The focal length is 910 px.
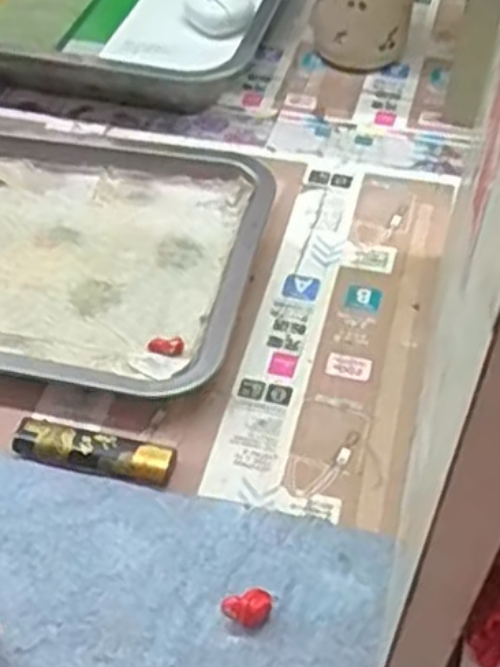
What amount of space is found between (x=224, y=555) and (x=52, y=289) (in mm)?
204

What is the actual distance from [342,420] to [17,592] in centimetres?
18.4

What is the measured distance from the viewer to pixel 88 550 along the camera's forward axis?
0.407m

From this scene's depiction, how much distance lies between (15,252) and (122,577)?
23.6 cm

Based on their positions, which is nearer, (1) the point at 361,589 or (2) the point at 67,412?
(1) the point at 361,589

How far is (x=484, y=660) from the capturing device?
0.357 metres

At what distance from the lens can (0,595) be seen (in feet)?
1.266

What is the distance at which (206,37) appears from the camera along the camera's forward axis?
71.2 centimetres

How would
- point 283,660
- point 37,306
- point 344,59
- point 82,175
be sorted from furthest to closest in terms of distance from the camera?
point 344,59 > point 82,175 > point 37,306 > point 283,660

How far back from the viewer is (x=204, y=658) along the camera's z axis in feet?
1.214

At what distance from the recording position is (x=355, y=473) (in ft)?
1.459

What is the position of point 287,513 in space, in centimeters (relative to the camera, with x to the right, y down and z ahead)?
(1.8, 8.5, 42.6)

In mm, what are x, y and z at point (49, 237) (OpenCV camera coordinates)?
(-124, -60, 561)

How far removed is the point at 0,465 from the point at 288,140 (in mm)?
318

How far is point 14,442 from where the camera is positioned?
0.440m

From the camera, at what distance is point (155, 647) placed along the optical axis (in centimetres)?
37.2

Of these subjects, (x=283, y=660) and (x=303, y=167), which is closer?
(x=283, y=660)

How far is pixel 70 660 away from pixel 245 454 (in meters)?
0.135

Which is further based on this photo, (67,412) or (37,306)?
(37,306)

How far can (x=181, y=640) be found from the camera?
14.78 inches

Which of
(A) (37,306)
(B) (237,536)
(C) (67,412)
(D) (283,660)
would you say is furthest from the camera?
(A) (37,306)

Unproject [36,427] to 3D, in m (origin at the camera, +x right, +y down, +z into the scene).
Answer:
(-0.107, 0.046, 0.442)

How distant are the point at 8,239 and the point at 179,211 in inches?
4.26
